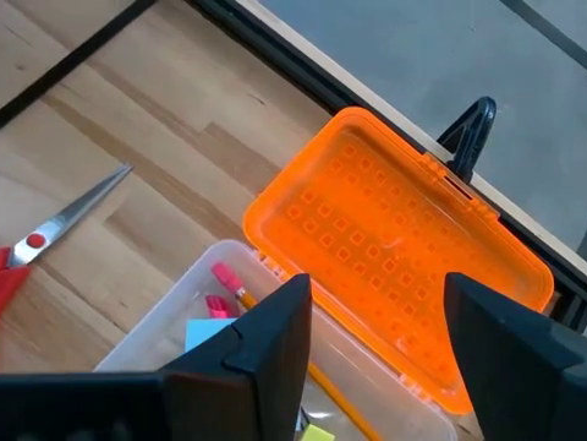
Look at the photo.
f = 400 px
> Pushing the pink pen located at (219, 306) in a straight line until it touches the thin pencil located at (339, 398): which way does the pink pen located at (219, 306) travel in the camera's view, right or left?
Right.
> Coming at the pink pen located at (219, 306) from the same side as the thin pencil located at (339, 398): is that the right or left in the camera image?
Right.
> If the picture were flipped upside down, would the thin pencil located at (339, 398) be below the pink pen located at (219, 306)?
No.
